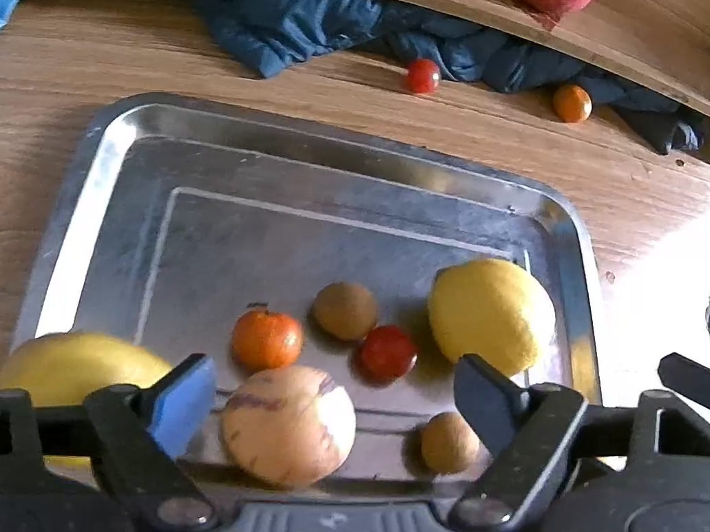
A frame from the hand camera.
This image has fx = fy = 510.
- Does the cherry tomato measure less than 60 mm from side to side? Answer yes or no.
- Yes.
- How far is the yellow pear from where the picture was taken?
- About 154 mm.
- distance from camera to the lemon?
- About 214 mm.
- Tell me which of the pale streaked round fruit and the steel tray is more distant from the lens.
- The steel tray.
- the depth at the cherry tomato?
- About 226 mm.
